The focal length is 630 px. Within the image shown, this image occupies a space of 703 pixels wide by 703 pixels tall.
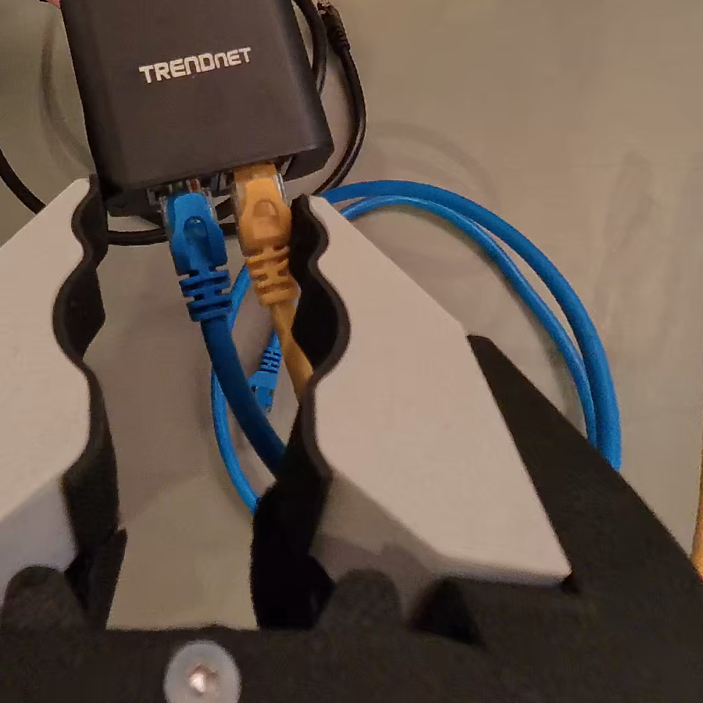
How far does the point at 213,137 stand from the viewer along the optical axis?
0.125 meters

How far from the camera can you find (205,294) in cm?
13.1

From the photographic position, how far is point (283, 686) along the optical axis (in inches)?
2.15

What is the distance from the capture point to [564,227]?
313 mm

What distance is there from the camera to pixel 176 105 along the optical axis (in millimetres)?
123

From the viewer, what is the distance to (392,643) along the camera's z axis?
0.194 feet

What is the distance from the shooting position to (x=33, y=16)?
307mm

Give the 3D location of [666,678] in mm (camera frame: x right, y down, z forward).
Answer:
(25, 26, 67)

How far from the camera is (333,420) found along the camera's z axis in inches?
3.20

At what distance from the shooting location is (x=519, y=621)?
0.068 metres
